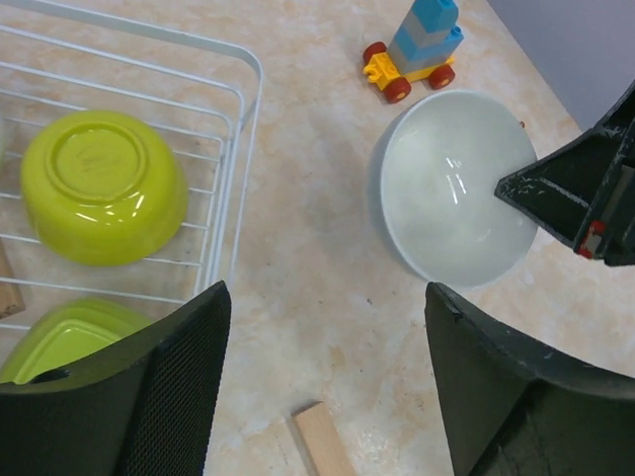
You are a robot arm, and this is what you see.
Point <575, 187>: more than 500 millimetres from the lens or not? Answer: No.
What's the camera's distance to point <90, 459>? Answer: That's 6.2 centimetres.
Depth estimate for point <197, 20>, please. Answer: Somewhere near 43.7 centimetres.
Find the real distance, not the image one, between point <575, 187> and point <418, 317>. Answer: approx 18.7 centimetres
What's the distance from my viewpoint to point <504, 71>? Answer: About 53.7 centimetres.
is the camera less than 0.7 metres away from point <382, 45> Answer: Yes.
